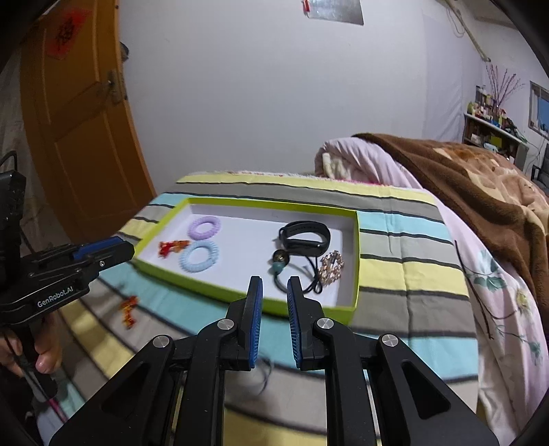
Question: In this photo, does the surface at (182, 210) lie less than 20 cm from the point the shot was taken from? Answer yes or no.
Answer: no

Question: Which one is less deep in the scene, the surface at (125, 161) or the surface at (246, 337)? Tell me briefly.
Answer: The surface at (246, 337), it seems.

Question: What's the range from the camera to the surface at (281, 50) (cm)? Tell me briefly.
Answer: It's 89.7 cm away.

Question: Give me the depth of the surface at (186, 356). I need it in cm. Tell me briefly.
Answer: Depth: 6.4 cm.

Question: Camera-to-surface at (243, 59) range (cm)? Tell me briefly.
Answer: It's roughly 90.9 cm from the lens.

